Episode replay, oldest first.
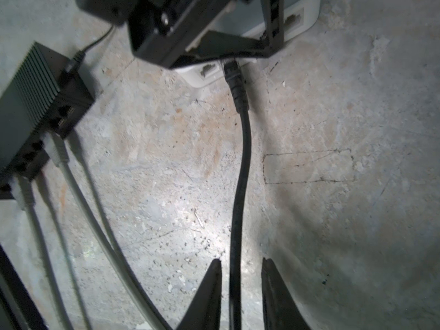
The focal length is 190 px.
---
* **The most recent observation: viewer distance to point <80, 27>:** 21.5 cm
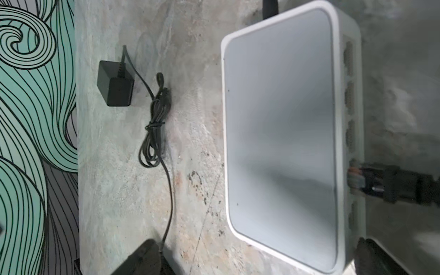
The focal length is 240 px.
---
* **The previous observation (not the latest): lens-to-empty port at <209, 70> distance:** 13.7 cm
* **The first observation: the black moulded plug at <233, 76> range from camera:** 11.9 cm
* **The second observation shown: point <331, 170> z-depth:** 8.5 cm
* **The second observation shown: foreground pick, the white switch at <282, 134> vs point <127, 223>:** the white switch at <282, 134>
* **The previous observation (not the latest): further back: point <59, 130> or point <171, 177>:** point <59, 130>
